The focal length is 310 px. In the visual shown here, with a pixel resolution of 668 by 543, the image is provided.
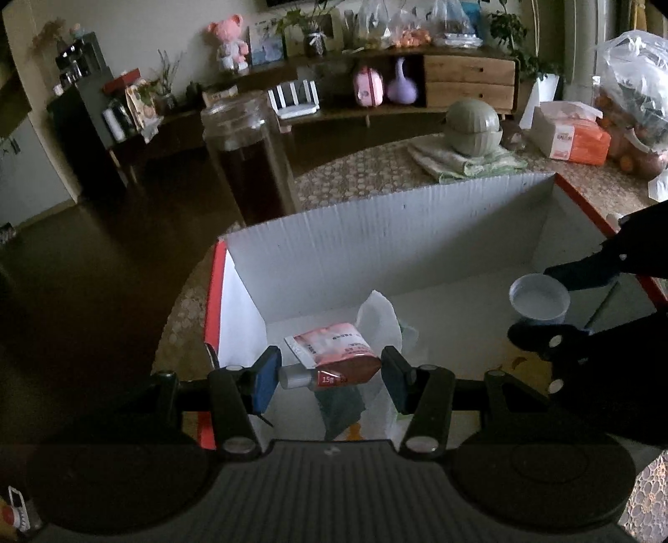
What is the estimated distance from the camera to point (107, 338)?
1.027 m

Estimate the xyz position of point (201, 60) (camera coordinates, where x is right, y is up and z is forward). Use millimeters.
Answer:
(-812, 1367, 1488)

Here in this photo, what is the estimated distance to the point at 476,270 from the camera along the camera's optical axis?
0.272 m

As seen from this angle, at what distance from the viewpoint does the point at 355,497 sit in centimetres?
4.6

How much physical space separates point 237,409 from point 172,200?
70.85 inches

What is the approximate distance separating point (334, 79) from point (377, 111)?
0.387m

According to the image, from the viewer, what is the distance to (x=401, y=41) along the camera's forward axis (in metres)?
1.220

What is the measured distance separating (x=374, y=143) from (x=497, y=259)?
1.431 metres

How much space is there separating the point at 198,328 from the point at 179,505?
281 mm

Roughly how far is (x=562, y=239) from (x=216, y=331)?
0.275 m

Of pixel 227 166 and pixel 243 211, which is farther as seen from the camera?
pixel 243 211

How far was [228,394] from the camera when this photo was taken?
0.268 feet

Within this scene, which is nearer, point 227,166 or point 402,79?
point 227,166

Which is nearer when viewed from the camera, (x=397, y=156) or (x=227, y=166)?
(x=227, y=166)

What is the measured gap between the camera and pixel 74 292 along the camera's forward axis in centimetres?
126.8

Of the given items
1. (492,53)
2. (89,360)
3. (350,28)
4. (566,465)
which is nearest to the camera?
(566,465)

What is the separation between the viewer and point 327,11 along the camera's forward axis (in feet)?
4.152

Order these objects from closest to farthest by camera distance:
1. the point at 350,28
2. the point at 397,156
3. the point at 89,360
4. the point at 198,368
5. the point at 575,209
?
the point at 575,209, the point at 198,368, the point at 397,156, the point at 89,360, the point at 350,28

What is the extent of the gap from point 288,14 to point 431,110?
0.963m

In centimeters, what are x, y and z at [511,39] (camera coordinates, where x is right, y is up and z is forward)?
(97.9, 129.0, 110.1)

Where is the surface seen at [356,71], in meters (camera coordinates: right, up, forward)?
(0.138, 1.098, 1.400)

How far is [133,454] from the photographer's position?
0.163ft

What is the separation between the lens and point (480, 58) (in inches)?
44.47
